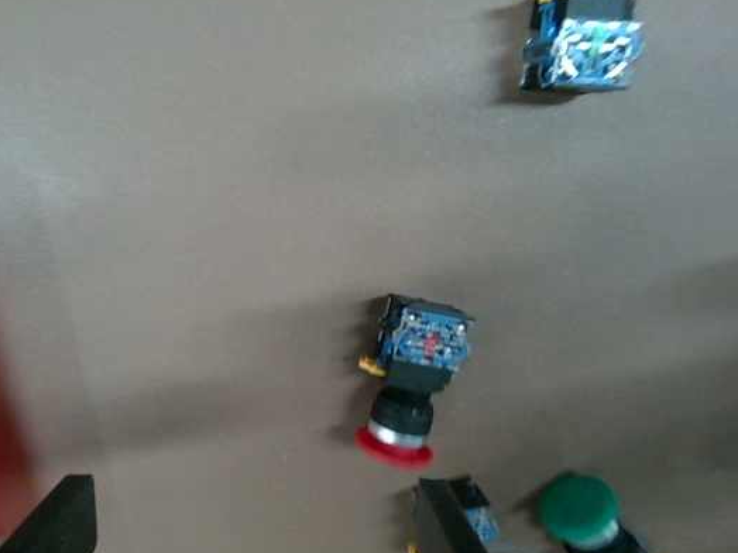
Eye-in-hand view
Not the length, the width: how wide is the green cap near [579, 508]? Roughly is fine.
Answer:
About 4 centimetres.
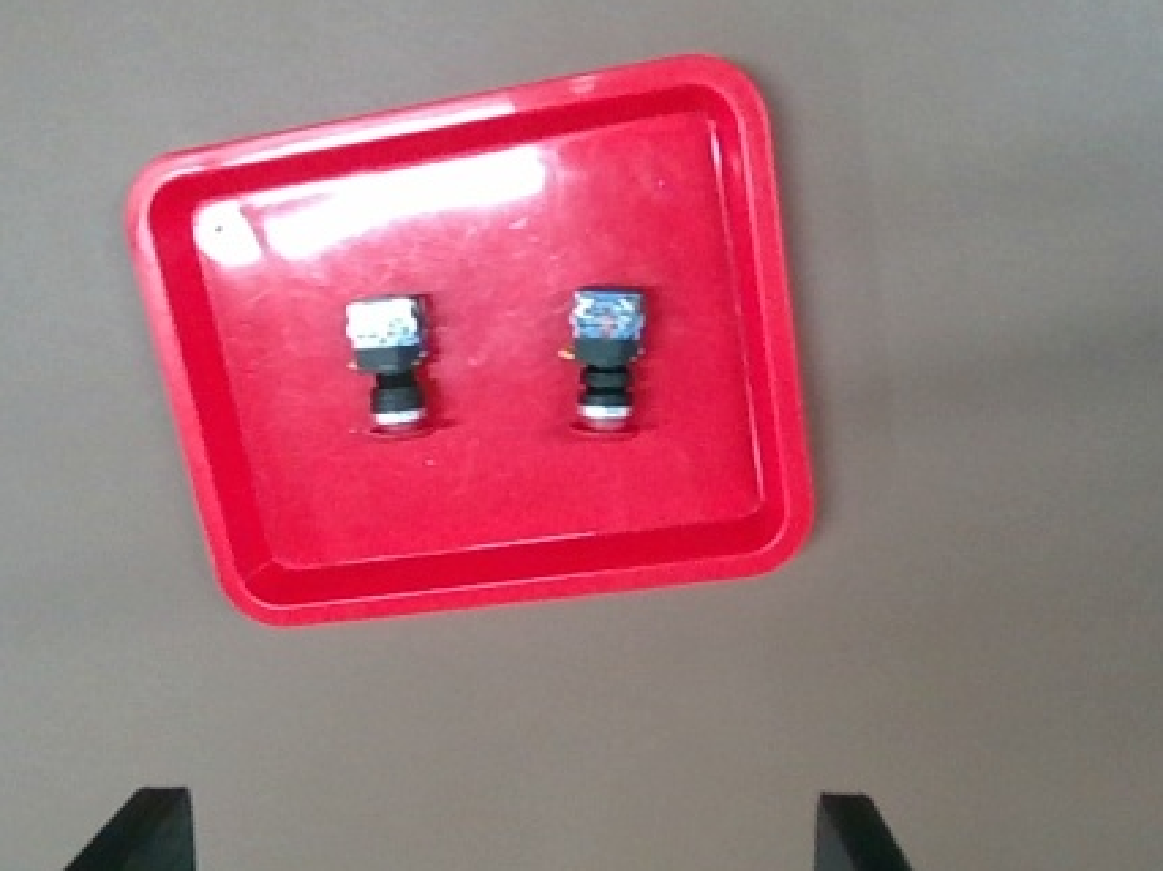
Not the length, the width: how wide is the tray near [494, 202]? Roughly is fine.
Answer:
About 33 centimetres.
